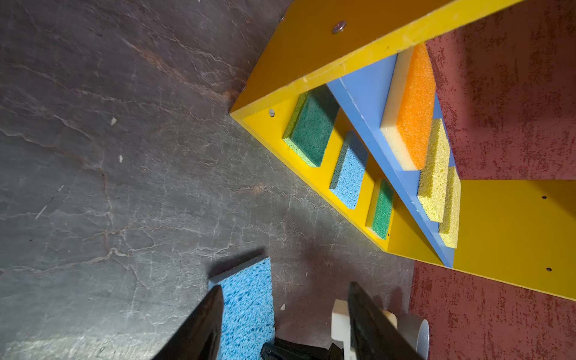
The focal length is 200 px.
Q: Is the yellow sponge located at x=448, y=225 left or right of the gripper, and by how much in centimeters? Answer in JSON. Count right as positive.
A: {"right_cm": 27.0}
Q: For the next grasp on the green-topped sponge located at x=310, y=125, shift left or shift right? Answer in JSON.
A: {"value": "right"}
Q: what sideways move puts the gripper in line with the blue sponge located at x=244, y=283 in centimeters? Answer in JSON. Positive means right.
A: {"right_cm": -4.6}
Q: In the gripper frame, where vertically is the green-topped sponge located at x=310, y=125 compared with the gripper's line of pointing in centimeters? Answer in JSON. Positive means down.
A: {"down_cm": -2.1}
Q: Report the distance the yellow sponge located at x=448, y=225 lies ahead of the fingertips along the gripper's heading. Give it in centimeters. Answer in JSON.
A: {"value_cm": 19.9}
